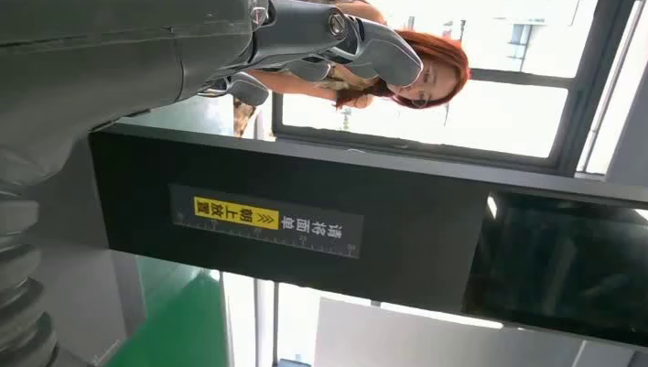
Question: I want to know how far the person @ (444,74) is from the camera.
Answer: 1276 mm

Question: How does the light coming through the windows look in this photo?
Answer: It is very bright, leaving the windows washed out and overexposed.

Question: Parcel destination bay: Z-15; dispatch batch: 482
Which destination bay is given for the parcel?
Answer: The parcel's destination bay is Z-15.

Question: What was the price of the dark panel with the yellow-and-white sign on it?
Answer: The photo can't tell us what the panel cost.

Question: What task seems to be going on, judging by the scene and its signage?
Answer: Placing parcels label-side up, probably for scanning

